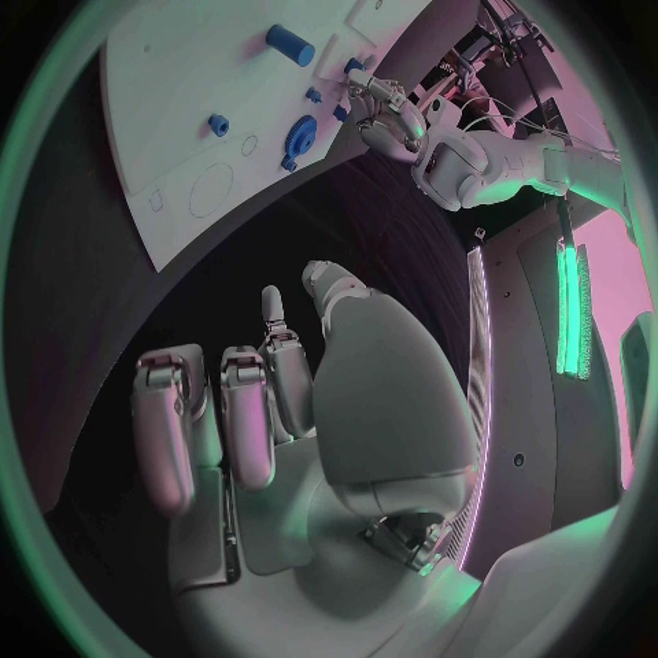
Query: If I drew a straight line from the point at (235, 135) to the point at (276, 143), how long would it be? In mm, please. No need to be exact.
Result: 86
Query: please estimate depth for the point at (480, 239)
In mm, please. No need to be exact.
Result: 2290
Query: Tell me which of the point at (265, 135) and the point at (230, 192) sits nearer to the lens.
Result: point at (265, 135)
Query: Please tell me the depth of the point at (235, 135) as seen from the camera. In mm, please. No need to be exact.
Result: 139
